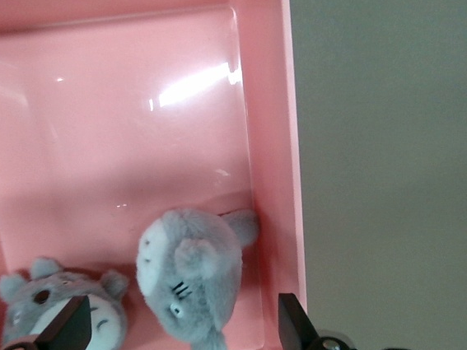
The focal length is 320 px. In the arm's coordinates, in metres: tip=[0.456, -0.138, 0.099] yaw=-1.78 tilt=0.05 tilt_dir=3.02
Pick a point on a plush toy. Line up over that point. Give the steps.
Plush toy: at (189, 253)
Going straight down, the gripper lands at: (186, 276)
Offset right in the picture: about 0.002 m
Offset up in the picture: about 0.014 m
Picture right, in the arm's axes = (cos(yaw), sin(yaw)) = (cos(-1.78), sin(-1.78)) = (-0.208, -0.978)
Picture up, in the arm's axes = (-sin(yaw), cos(yaw)) = (0.978, -0.208)
Move = offset right * picture right + offset up * picture up = 0.002 * (-0.208, -0.978) + 0.014 * (0.978, -0.208) = (0.013, -0.005) m
Goal = tip + move = (0.456, -0.138) + (0.013, -0.005) = (0.469, -0.143) m
Length of the move = sqrt(0.013^2 + (-0.005)^2) = 0.014 m
Lined up already (within 0.02 m)? 0.014 < 0.02, so yes
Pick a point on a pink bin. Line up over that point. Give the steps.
Pink bin: at (103, 108)
Going straight down, the gripper lands at: (186, 276)
Offset right in the picture: about -0.067 m
Offset up in the picture: about 0.104 m
Picture right, in the arm's axes = (cos(yaw), sin(yaw)) = (cos(-1.78), sin(-1.78)) = (-0.208, -0.978)
Picture up, in the arm's axes = (-sin(yaw), cos(yaw)) = (0.978, -0.208)
Move = offset right * picture right + offset up * picture up = -0.067 * (-0.208, -0.978) + 0.104 * (0.978, -0.208) = (0.116, 0.044) m
Goal = tip + move = (0.456, -0.138) + (0.116, 0.044) = (0.572, -0.094) m
Length of the move = sqrt(0.116^2 + 0.044^2) = 0.124 m
Lined up already (within 0.02 m)? 0.124 >= 0.02, so no
